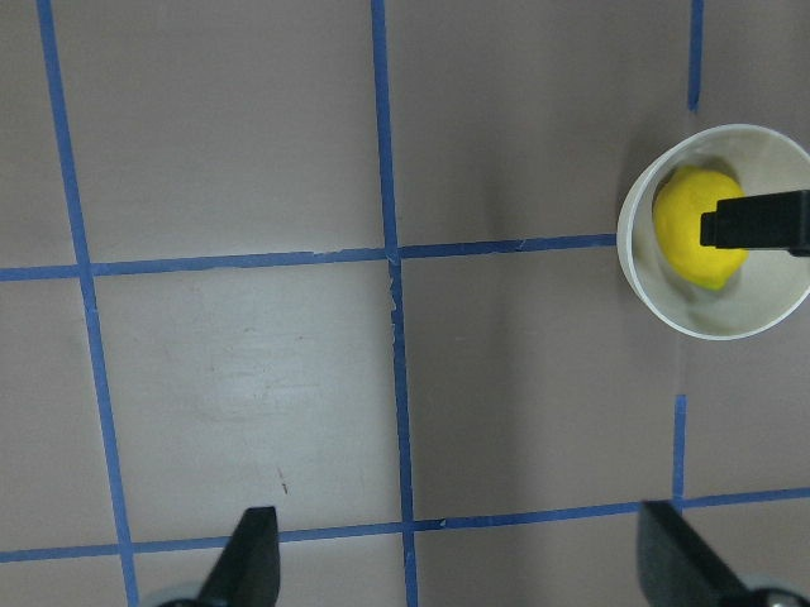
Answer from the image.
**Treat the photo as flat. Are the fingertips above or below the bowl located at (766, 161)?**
The fingertips appear below the bowl located at (766, 161) in the photo.

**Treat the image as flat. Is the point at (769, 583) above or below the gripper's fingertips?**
The point at (769, 583) appears below the gripper's fingertips in the image.

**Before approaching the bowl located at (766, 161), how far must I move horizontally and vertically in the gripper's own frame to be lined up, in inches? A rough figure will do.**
To line the gripper up with the bowl located at (766, 161) in its own frame, it should move 10 in to the right and 5 in up.

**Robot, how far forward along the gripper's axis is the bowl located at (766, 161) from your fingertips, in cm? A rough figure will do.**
About 28 cm, forward only.

